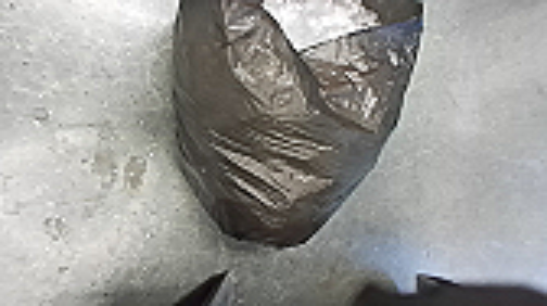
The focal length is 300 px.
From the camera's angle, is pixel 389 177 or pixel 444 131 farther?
pixel 444 131

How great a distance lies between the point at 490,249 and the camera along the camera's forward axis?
87.9cm

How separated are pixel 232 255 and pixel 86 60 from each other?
1.138ft

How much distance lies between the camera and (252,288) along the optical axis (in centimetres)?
49.7

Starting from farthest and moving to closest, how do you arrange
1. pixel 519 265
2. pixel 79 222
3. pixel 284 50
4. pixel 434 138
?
pixel 519 265
pixel 434 138
pixel 79 222
pixel 284 50

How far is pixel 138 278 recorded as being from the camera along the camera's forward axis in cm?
41.5

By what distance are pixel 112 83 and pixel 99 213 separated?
0.172 meters

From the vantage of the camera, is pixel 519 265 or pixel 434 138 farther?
pixel 519 265

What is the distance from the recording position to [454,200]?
0.781 metres

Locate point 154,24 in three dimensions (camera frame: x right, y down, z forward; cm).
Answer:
(-16.4, -17.8, 40.7)

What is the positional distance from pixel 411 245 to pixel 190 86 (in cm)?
66.1

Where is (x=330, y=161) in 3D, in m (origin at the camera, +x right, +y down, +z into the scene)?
(0.058, 0.008, 0.301)

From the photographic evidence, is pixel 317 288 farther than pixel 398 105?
Yes

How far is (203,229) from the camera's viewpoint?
45.3cm

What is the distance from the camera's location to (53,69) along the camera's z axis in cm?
35.8

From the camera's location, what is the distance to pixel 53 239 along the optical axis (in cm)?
36.9

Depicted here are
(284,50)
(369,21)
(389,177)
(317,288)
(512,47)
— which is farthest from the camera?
(512,47)

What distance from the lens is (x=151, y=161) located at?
414mm

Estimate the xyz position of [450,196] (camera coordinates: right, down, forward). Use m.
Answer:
(0.466, 0.115, 0.774)

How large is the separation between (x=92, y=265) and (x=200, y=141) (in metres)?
0.247

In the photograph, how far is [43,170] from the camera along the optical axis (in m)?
0.360

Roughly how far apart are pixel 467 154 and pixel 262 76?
77.6 cm

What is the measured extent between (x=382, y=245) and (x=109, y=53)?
62.5 cm
